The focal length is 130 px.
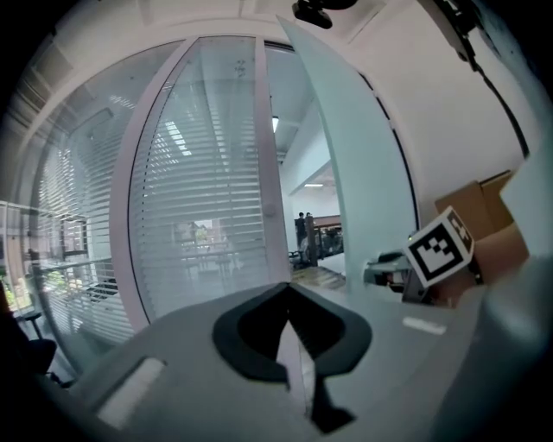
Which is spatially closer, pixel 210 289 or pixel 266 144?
pixel 210 289

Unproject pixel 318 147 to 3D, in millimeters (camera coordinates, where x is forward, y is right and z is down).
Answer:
(2237, 707, -1345)

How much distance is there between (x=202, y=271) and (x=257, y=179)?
26.5 cm

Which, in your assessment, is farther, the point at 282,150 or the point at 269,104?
the point at 282,150

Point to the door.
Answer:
(354, 173)

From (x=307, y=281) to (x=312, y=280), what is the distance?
0.118 meters

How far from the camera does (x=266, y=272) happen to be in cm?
30.8

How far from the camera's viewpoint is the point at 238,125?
0.319m

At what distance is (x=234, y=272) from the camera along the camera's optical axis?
288mm

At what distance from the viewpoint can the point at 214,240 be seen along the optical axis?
0.924 feet

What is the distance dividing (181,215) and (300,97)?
9.534 ft

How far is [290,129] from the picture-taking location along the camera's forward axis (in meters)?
2.765

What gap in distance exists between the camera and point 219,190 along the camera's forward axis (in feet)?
0.965

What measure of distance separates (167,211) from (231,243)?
6.93 inches

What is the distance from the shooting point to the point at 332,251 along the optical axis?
357.5cm

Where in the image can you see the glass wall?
(200, 191)

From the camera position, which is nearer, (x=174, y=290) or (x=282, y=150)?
(x=174, y=290)

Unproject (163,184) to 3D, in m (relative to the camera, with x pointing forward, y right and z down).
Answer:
(0.252, -0.292, -0.083)

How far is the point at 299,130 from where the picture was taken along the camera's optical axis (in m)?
2.750
